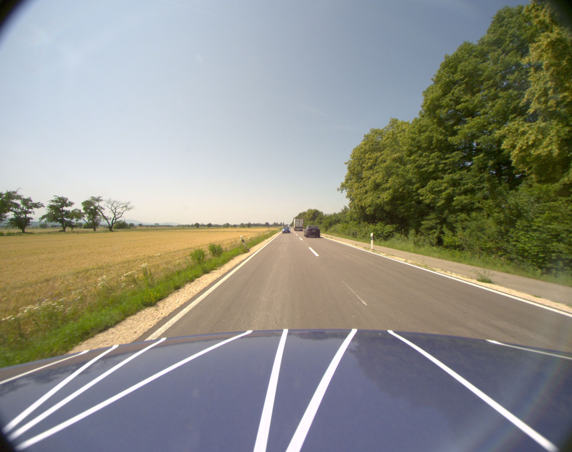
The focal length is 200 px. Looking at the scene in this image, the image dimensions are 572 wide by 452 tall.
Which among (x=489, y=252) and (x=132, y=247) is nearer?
(x=489, y=252)

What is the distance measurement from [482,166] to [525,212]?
17.3 feet

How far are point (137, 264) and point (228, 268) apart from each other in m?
4.45

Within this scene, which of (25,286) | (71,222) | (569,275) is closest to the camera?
(25,286)

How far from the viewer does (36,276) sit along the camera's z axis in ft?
24.7

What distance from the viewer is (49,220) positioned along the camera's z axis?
71.7 m

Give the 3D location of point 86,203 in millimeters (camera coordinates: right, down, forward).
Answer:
(-77286, -8594, 79029)

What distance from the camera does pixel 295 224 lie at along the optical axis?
64231mm

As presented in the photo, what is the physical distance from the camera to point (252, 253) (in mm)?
13088

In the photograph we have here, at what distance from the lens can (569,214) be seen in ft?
22.3

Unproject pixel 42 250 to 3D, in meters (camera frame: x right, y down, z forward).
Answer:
(-19.42, 1.94, 16.23)

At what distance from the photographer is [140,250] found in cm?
1586

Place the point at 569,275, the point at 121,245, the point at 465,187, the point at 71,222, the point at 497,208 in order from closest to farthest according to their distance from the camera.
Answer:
the point at 569,275
the point at 497,208
the point at 465,187
the point at 121,245
the point at 71,222

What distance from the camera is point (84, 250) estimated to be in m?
16.4

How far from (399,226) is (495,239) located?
17.1 meters

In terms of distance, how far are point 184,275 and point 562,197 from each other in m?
15.5

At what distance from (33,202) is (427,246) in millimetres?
100962

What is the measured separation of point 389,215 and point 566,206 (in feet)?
58.8

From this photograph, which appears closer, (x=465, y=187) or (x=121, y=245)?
(x=465, y=187)

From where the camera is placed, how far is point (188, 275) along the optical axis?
737 cm

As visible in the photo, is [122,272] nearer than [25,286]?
No

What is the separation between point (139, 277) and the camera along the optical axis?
7389 millimetres

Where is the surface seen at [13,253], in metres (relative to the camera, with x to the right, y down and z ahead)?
(-19.60, 1.96, 14.61)
